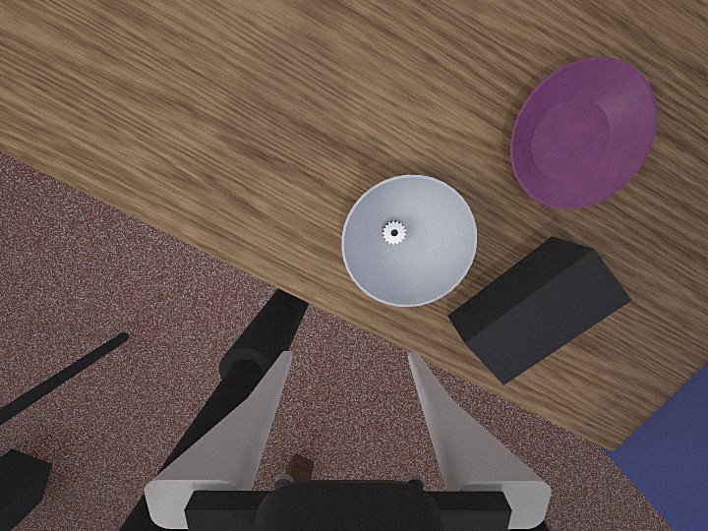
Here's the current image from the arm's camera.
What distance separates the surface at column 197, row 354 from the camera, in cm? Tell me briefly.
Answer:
Depth: 151.0 cm.
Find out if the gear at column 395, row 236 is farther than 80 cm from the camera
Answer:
No
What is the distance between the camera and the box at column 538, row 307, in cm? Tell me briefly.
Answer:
Roughly 34.1 cm.
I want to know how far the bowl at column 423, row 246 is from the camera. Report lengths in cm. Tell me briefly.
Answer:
Its depth is about 39.9 cm.
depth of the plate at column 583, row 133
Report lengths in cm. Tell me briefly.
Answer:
Depth: 35.3 cm.
